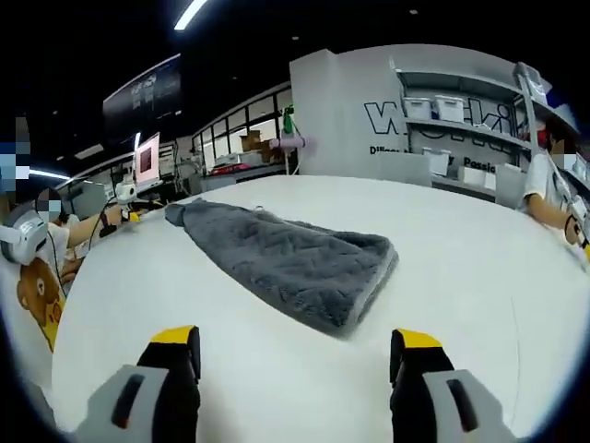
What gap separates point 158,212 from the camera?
0.71 metres

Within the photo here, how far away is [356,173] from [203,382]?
2770mm

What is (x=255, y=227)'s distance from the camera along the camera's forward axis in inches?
11.16

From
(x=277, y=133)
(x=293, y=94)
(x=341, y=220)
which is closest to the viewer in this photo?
(x=341, y=220)

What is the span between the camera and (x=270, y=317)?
0.559 ft

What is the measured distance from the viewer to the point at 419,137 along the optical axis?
5.874 feet

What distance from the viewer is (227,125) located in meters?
4.73

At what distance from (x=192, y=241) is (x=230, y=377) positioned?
0.31m

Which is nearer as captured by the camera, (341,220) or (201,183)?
(341,220)

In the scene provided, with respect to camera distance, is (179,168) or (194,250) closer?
(194,250)

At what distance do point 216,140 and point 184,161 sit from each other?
5.653ft

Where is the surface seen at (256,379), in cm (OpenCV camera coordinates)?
(-2.9, 10.3, 11.0)

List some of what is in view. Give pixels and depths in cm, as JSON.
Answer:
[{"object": "monitor", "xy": [146, 159], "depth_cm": 72.6}]

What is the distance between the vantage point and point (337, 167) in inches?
102.69

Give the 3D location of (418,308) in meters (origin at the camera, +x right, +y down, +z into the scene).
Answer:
(0.120, 0.070, 0.153)

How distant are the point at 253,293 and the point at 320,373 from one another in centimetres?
11.7

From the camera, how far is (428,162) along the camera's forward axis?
3.731ft

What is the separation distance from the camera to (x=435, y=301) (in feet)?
0.51
